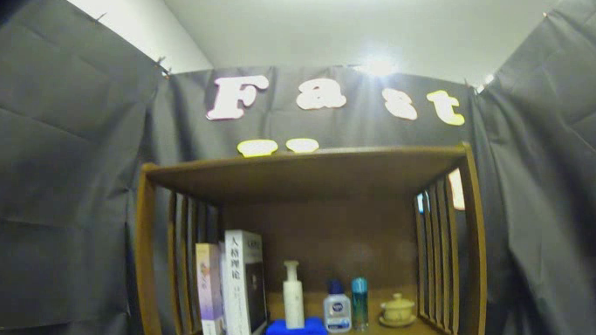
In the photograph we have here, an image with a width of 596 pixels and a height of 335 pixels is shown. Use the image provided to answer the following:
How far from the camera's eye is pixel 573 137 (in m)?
0.76

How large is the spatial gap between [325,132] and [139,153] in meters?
0.90

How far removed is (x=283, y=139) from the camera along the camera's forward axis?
139.6 cm

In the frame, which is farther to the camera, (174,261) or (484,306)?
(174,261)

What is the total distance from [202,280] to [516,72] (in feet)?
6.25

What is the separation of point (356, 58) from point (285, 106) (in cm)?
133.6

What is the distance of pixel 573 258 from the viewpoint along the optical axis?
0.61 m

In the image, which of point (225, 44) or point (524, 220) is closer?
point (524, 220)

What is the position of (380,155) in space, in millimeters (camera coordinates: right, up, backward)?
(128, 24, -439)

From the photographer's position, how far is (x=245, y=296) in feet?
1.61

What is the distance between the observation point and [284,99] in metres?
1.55

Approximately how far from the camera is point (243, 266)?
51.7 cm

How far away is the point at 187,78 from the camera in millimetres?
1526

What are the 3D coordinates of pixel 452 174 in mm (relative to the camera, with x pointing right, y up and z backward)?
(300, -2, -507)

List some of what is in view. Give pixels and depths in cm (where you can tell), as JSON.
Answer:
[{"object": "small clear bottle", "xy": [338, 312]}, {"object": "white pump bottle", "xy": [294, 296], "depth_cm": 57.1}, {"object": "lidded ceramic cup", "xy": [397, 310], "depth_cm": 52.7}]

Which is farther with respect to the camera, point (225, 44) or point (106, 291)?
point (225, 44)

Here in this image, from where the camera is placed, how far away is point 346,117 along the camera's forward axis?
4.896 feet

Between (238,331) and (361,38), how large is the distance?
2.56 m
